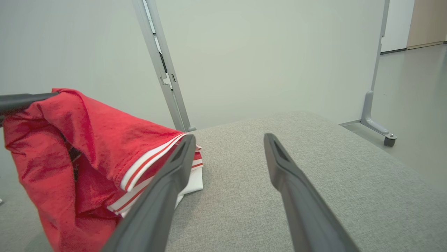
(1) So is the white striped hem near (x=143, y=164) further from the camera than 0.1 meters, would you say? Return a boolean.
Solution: True
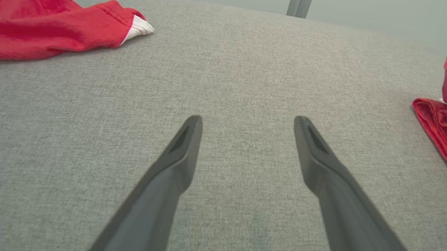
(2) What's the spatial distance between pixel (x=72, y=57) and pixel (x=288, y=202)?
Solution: My estimate is 0.233 meters.
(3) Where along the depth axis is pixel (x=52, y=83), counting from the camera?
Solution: I'd estimate 0.199 meters.
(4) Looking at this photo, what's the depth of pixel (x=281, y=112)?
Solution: About 0.203 meters.
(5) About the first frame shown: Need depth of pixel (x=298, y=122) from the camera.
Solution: Roughly 0.454 meters from the viewpoint.
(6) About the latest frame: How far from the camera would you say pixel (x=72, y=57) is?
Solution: Pixel (x=72, y=57) sits about 0.223 meters away.
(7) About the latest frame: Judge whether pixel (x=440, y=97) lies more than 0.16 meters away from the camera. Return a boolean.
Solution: True
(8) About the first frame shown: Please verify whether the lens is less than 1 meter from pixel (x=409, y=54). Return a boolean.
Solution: False
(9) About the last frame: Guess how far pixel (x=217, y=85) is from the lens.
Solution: Close to 0.218 meters.
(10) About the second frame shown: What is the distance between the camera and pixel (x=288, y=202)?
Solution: I'd say 0.155 meters.
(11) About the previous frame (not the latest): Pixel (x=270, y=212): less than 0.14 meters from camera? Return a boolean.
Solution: False
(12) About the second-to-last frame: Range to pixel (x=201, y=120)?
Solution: It's 0.852 meters away.
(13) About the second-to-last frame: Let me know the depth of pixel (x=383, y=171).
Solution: Depth: 0.267 meters.
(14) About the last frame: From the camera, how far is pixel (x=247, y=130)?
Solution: The depth is 0.187 meters.
